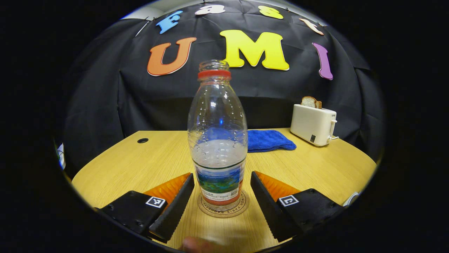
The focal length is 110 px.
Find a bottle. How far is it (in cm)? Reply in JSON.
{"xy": [217, 127], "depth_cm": 8.9}
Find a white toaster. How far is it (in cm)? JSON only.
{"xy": [314, 121], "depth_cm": 30.8}
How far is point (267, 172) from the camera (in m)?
0.225
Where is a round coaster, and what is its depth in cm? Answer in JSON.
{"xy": [231, 213], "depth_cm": 11.7}
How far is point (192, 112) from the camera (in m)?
0.094
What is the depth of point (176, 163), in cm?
26.0
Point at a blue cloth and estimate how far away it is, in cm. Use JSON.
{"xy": [265, 140], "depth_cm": 35.9}
